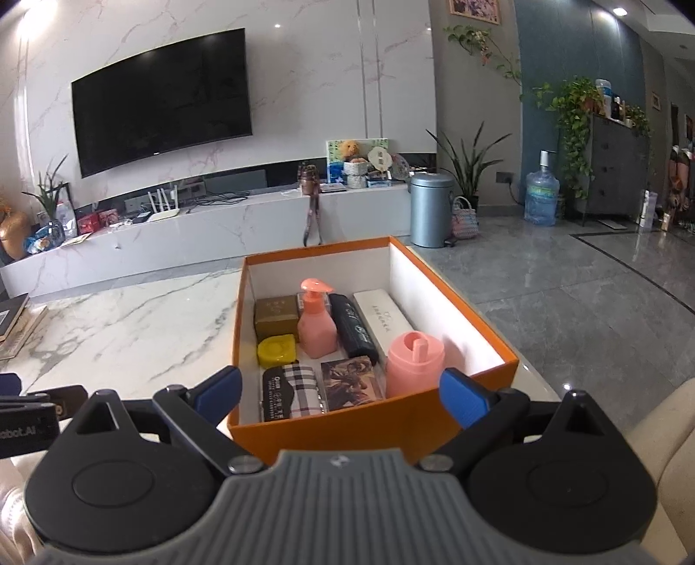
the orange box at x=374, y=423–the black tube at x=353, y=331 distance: 0.19 metres
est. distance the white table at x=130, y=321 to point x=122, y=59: 1.95 metres
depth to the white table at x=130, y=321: 0.51 metres
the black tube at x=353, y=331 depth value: 0.40 metres
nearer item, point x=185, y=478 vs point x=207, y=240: Point x=185, y=478
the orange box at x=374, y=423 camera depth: 0.21 metres
